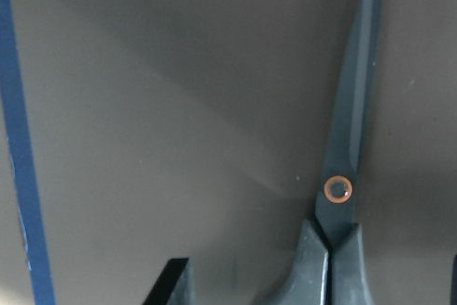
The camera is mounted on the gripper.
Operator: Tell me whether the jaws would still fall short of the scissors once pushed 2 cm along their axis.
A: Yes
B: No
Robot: B: No
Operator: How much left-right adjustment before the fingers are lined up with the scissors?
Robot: Right by 0.2 cm
